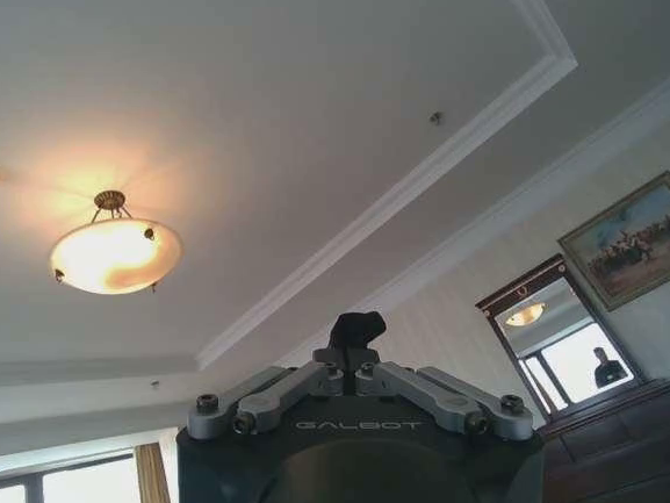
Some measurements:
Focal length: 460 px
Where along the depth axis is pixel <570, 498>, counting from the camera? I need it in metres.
Close to 2.716 m.
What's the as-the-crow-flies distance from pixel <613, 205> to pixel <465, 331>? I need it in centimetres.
Approximately 143.7 cm.
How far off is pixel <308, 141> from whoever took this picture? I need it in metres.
Somewhere near 2.440 m.
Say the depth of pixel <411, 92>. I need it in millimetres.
2429 mm.
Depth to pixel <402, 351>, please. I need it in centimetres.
About 413.2 cm.
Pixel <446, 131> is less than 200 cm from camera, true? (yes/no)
no
